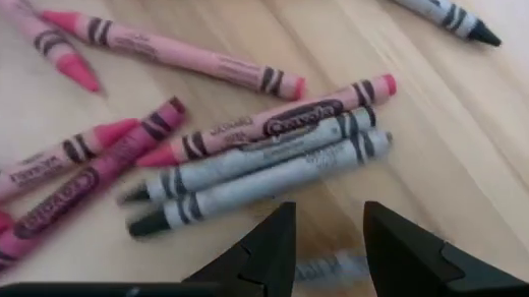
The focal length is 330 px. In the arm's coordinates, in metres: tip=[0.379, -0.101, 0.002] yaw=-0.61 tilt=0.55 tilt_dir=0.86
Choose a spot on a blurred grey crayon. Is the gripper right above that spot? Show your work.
Blurred grey crayon: at (329, 270)
Where the gripper would land: (334, 212)
Error right in the picture ~ -0.002 m
Error up in the picture ~ -0.018 m
Picture right, in the arm's axes = (cos(yaw), sin(yaw)) = (cos(-0.61), sin(-0.61)) = (0.820, -0.573)
Picture up, in the arm's axes = (-sin(yaw), cos(yaw)) = (0.573, 0.820)
Move = error right * picture right + error up * picture up = -0.002 * (0.820, -0.573) + (-0.018) * (0.573, 0.820) = (-0.012, -0.014) m
New position = tip + move = (0.379, -0.101) + (-0.012, -0.014) = (0.367, -0.115) m
Length of the move = sqrt((-0.012)**2 + (-0.014)**2) = 0.018 m
Lined up (within 0.02 m)? 0.018 < 0.02, so yes
